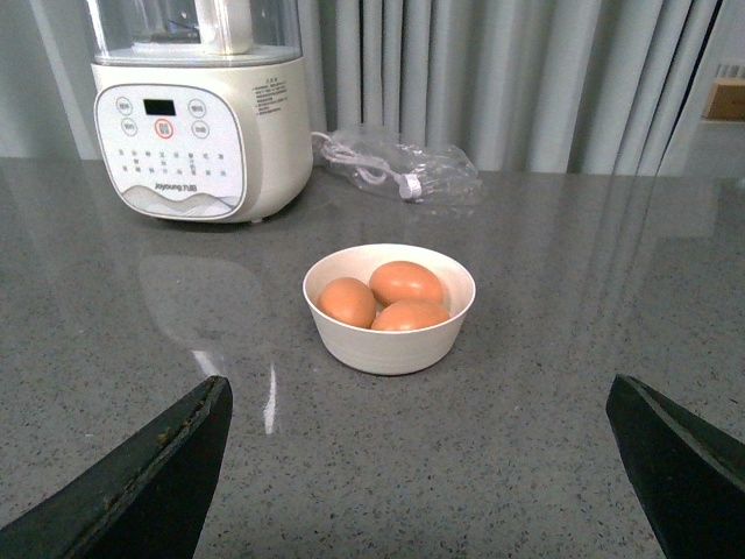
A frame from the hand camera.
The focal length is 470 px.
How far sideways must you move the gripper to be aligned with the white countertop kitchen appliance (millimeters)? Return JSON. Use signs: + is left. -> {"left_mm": 169}
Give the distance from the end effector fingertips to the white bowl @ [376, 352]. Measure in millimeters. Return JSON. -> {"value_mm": 188}
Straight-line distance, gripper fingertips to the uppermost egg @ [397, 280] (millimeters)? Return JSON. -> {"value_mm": 244}
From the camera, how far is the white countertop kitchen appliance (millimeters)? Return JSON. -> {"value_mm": 432}
